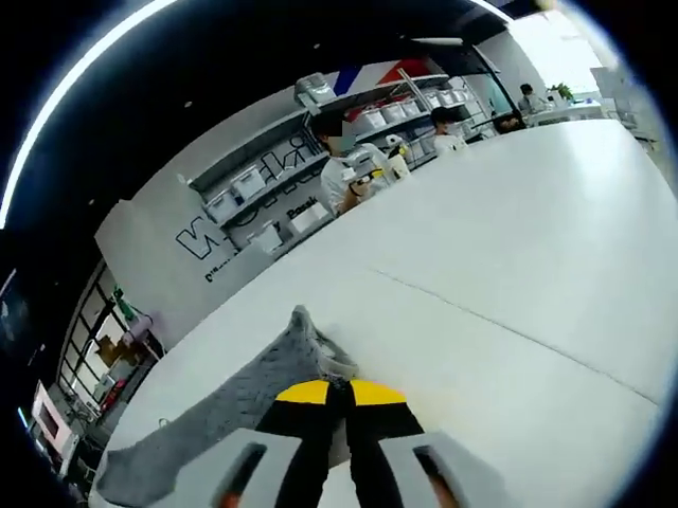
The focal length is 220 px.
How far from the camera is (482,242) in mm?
207

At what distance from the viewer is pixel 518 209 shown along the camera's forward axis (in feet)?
0.679

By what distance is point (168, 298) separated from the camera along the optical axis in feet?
7.189

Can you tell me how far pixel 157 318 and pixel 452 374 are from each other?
318.3cm

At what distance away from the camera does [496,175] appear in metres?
0.339

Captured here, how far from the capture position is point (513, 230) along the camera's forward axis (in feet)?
0.610

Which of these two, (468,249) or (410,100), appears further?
(410,100)

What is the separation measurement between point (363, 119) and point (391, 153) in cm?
161.9

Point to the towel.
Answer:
(212,423)

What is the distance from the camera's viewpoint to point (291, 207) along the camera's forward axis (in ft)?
8.514

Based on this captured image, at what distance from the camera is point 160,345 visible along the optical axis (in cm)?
209.1

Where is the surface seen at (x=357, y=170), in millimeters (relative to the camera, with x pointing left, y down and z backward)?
(-84, -518, -1050)

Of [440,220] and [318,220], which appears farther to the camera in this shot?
[318,220]

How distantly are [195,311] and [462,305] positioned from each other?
2.968 meters

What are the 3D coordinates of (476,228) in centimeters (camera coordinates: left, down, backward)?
(-16.9, -5.6, -23.9)

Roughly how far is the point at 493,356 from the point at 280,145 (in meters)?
2.945

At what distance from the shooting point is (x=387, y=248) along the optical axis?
1.171ft

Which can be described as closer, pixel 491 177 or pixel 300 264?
pixel 491 177
